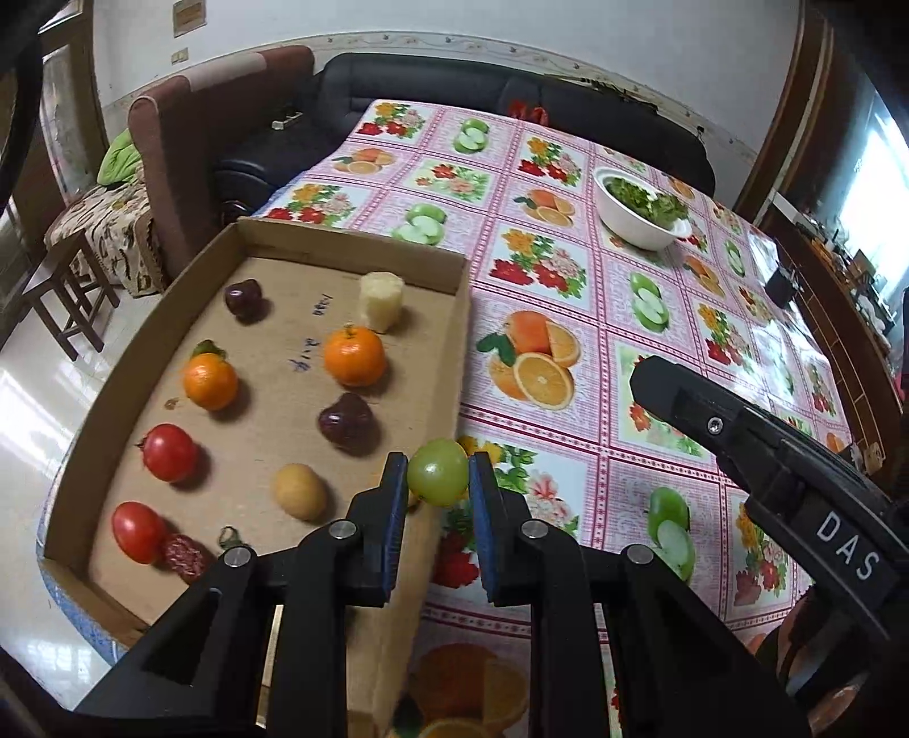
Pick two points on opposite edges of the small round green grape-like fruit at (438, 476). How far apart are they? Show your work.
Actual span ≈ 2.4 cm
Edges: (438, 439), (438, 507)
Span in the image = 507 - 439 = 68 px
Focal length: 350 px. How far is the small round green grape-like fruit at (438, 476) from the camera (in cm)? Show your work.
Depth = focal length · actual span / span in the image = 350 · 2.4 / 68 = 12.4 cm
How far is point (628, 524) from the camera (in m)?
0.183
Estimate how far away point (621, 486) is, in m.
0.199
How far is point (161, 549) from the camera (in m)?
0.119
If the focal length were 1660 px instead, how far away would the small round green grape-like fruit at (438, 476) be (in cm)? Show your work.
Depth = focal length · actual span / span in the image = 1660 · 2.4 / 68 = 58.6 cm
